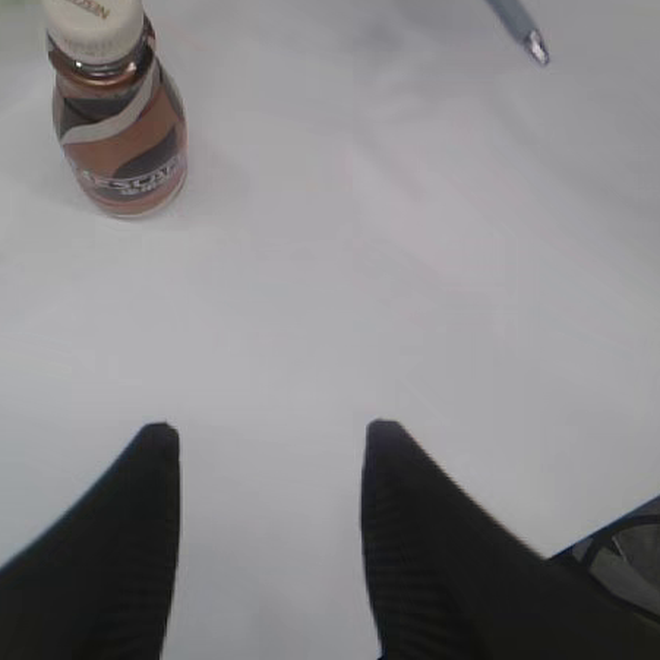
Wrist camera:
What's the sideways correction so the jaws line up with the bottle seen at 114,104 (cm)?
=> left: 5.9 centimetres
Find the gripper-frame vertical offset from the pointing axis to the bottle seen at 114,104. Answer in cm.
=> up: 3.8 centimetres
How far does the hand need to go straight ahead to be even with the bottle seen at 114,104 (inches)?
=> 7.0 inches
